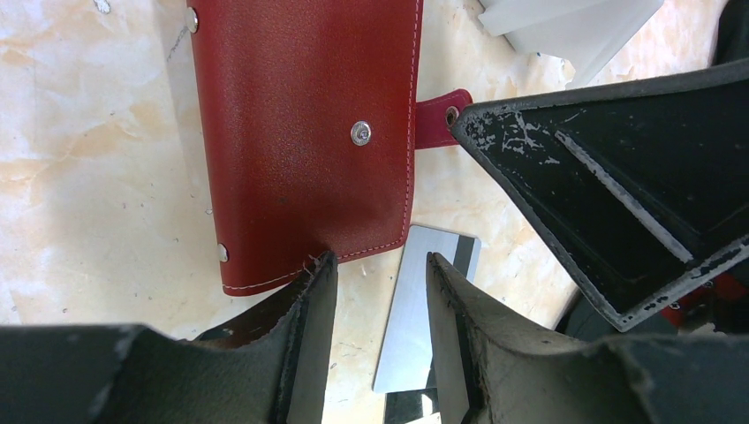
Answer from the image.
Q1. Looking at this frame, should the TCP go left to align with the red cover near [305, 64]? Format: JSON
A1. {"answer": true}

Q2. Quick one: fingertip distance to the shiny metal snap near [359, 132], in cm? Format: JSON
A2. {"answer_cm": 5.0}

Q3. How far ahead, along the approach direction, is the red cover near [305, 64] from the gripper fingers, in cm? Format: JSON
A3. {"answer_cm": 3.4}

